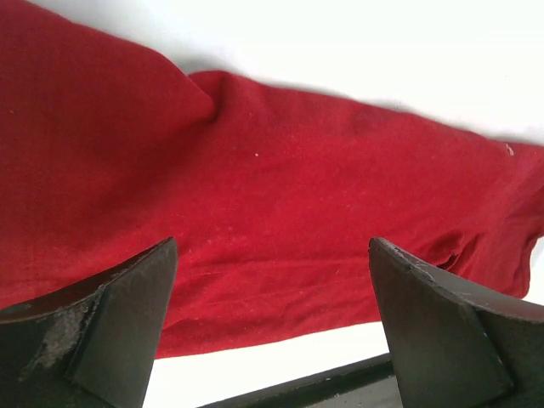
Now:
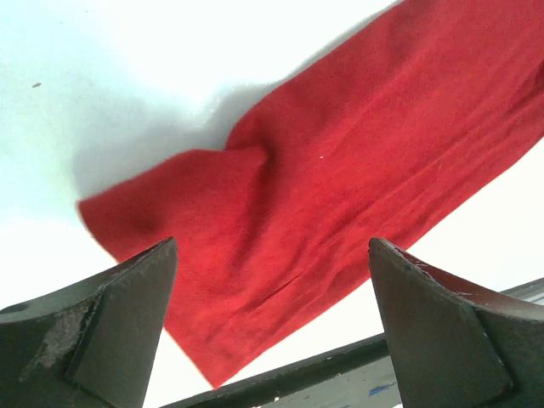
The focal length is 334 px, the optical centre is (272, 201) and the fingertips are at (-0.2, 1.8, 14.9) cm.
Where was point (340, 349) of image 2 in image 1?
[338, 370]
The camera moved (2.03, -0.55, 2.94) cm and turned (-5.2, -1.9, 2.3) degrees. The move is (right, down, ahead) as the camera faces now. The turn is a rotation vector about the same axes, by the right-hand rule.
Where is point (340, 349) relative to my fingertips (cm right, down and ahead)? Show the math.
Same point in image 1: (338, 370)
Lens distortion: small
Corrected for the turn = (338, 370) rotated by (5.2, 1.9, -2.3) degrees = (353, 332)
Parallax in y = 332 - 349 = -17 px
Pixels from centre = 332 - 201 = 131 px
Depth = (focal length * move down - pixels from centre * move ahead) / parallax = (334 * (-0.55) - 131 * 2.94) / (-17) = (-183.7 - 385.14) / (-17) = -568.84 / (-17) = 33.5 cm
Right of the camera ~ 6.9 cm
Down from the camera ~ 15.2 cm
Offset = (right, down, depth) - fingertips = (6.9, 15.2, 33.5) - (-0.2, 1.8, 14.9) = (7.1, 13.4, 18.6) cm
If I closed now, would that point be between the fingertips? no
